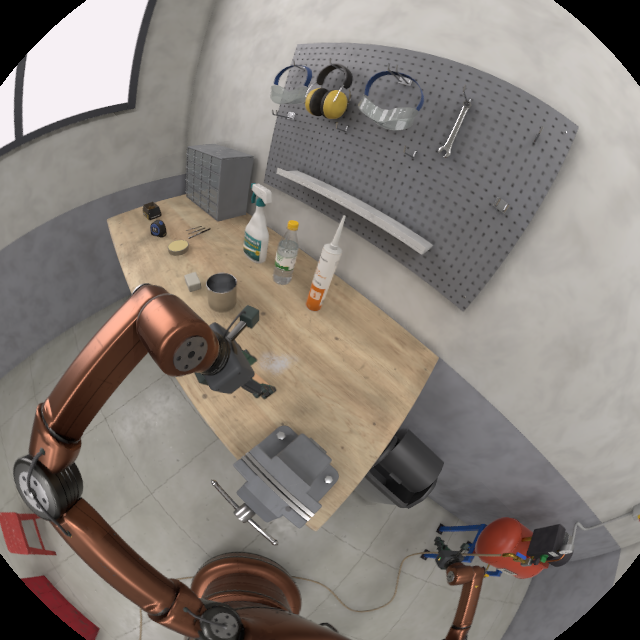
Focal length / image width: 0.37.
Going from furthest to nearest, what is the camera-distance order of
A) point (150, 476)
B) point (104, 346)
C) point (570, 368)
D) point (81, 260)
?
point (81, 260)
point (150, 476)
point (570, 368)
point (104, 346)

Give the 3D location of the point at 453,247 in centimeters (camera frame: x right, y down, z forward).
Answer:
(35.2, -19.1, 54.3)

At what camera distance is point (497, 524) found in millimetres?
595

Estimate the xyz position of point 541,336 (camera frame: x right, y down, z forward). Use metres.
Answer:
(0.626, 0.047, 0.468)

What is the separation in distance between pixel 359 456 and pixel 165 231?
1.033 meters

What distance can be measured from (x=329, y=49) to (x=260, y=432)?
1.110m

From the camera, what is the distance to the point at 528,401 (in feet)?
1.810

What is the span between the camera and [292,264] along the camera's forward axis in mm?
720

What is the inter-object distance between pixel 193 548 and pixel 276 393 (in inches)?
45.12

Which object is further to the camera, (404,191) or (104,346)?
(404,191)

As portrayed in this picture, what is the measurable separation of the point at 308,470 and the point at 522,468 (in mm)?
1012

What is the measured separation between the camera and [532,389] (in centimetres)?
53.1

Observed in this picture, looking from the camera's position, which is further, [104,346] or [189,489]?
[189,489]

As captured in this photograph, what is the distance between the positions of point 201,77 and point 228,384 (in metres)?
1.745

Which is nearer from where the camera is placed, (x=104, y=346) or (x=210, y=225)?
(x=104, y=346)

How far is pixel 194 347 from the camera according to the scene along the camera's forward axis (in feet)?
0.762

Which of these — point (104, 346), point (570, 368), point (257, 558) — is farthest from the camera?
point (257, 558)

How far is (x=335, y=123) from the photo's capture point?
1.845ft

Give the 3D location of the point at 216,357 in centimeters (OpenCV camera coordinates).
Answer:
(-13.1, 4.8, 28.1)

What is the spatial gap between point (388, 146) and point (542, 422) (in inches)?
40.53

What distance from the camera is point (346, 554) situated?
0.855 metres

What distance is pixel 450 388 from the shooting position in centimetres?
75.9

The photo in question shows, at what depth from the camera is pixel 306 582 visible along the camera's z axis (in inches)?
27.55
